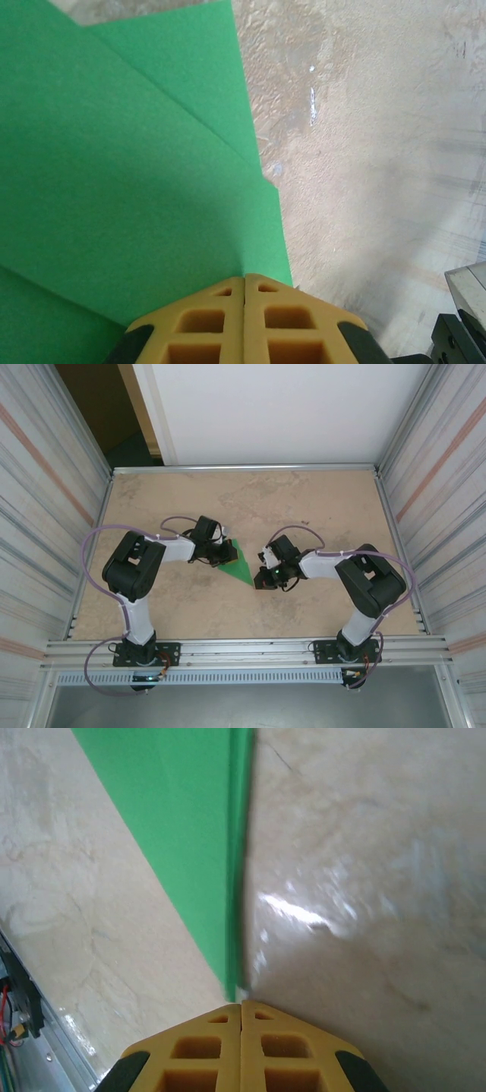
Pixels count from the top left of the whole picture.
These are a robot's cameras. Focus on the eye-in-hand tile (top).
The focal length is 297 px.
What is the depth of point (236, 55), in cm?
7.4
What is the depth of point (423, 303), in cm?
29.4
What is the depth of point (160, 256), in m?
0.070
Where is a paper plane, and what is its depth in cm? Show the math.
Pixel: (136, 190)
Edges: (145, 17), (145, 312)
Apparent size = 312 − 17 = 295 px
Physical size ≈ 6.5 cm
Distance = focal length × physical size / apparent size = 297 × 6.5 / 295 = 6.5 cm
